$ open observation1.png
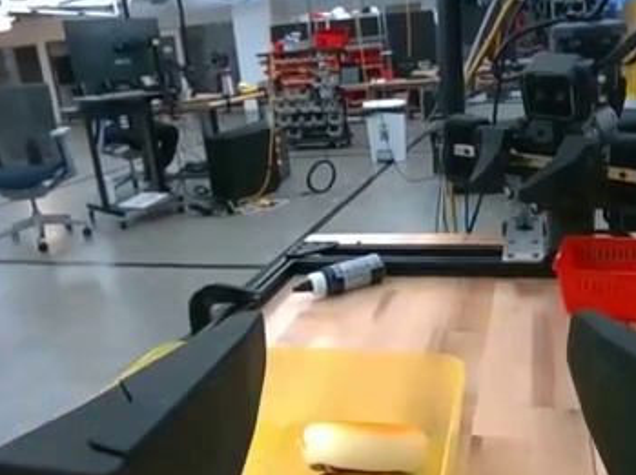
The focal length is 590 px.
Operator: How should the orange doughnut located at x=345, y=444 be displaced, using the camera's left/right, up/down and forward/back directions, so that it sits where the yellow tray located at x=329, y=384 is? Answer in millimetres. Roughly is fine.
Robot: left: 17, up: 6 and forward: 116
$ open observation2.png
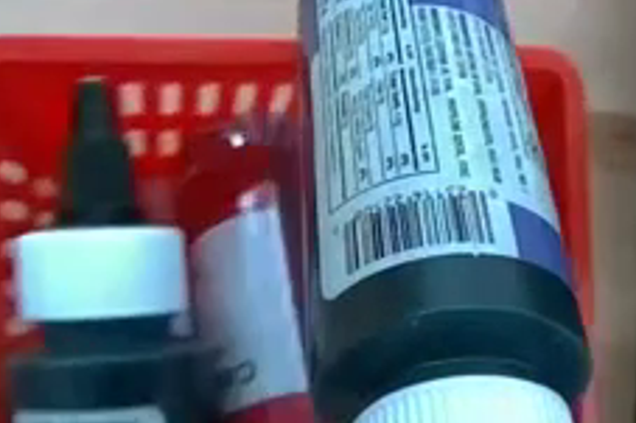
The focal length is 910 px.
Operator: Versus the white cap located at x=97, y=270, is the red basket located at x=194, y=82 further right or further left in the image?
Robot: right
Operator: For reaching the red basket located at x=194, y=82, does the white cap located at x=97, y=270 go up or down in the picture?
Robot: up
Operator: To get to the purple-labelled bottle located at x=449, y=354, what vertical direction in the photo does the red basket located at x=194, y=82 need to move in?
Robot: down
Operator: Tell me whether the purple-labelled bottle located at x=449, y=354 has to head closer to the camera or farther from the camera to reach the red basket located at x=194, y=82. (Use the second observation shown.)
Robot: farther
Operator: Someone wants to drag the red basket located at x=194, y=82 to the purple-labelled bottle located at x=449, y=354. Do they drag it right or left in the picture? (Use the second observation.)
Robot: right
